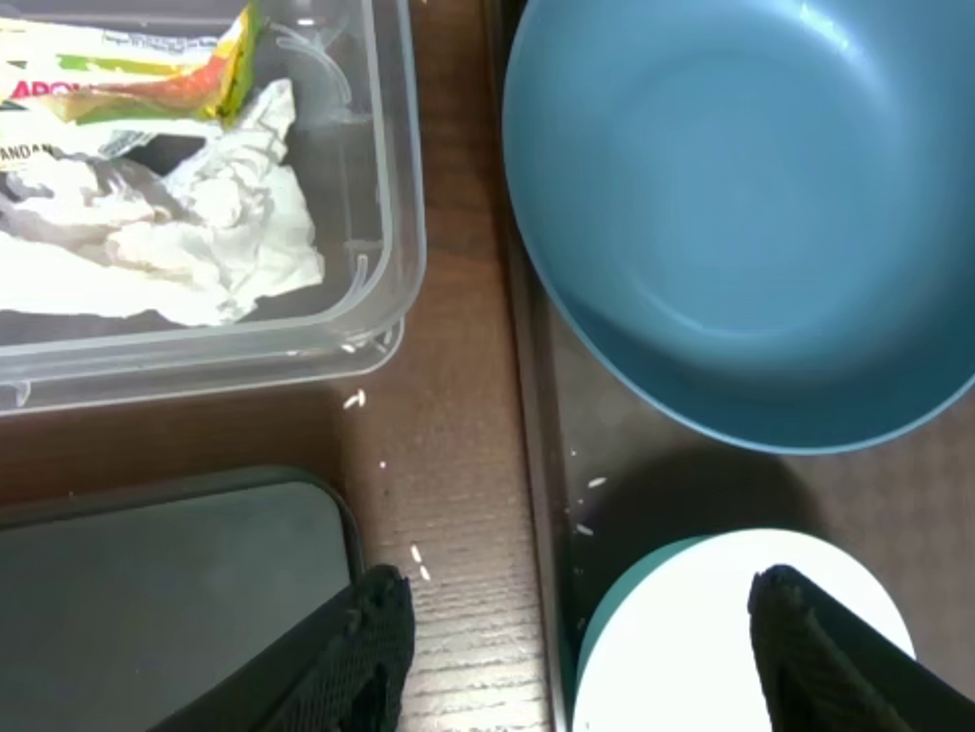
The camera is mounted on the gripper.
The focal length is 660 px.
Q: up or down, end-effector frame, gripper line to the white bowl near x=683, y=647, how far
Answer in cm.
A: down 11.5 cm
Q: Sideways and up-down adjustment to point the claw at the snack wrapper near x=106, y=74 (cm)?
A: left 14.3 cm, then up 6.5 cm
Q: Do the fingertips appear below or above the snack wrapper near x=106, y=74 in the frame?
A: below
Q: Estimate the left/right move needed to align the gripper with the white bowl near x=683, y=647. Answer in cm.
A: right 3.7 cm
